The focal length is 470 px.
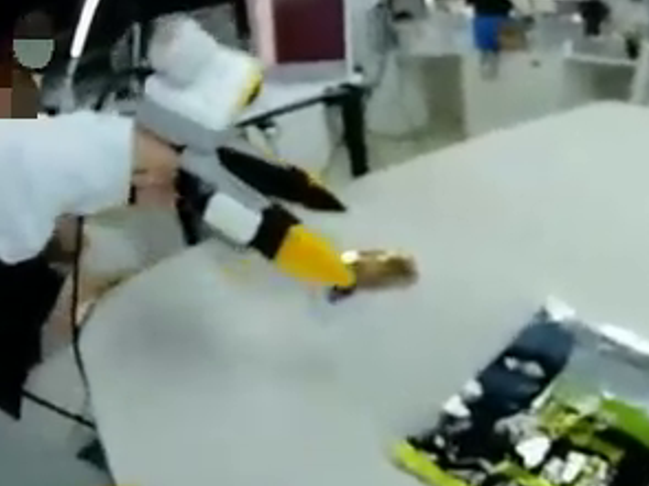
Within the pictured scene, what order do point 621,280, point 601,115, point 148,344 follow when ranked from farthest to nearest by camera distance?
point 601,115 → point 148,344 → point 621,280

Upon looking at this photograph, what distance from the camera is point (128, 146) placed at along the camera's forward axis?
0.284 meters

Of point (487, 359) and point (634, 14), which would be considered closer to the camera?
point (487, 359)

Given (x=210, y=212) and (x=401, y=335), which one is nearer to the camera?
(x=210, y=212)

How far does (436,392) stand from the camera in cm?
25.1

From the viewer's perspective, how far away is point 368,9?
3.912m

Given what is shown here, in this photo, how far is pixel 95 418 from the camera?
0.292m

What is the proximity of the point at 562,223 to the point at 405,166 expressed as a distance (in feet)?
0.941

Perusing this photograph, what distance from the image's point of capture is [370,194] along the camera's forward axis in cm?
57.6

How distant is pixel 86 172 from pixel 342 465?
0.780 feet

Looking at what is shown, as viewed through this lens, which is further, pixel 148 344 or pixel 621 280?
pixel 148 344

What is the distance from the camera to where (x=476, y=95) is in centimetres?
274.4

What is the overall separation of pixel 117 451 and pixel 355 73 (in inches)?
22.49

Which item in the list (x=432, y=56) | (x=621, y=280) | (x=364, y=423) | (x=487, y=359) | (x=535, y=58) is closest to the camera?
(x=364, y=423)

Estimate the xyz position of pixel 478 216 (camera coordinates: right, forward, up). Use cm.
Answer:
(15.6, 45.8, 2.9)

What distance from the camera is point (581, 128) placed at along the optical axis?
2.397 ft

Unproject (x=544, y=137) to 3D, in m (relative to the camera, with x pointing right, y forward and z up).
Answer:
(0.358, 0.702, 0.184)

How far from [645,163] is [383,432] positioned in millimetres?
553

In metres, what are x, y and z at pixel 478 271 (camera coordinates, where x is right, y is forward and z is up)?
(0.124, 0.361, -0.022)

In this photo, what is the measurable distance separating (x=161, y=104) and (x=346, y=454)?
233 mm

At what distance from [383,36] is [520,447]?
4085 millimetres

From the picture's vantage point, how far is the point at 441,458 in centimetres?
20.4

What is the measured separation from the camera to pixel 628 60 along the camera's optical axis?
1961mm
